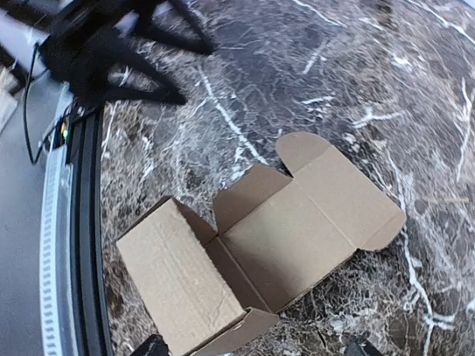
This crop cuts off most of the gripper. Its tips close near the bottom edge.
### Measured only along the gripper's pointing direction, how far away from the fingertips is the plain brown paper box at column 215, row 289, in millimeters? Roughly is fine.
84

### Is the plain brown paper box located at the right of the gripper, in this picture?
no

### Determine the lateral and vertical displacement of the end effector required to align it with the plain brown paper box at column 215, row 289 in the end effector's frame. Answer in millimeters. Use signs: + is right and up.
-28, -47

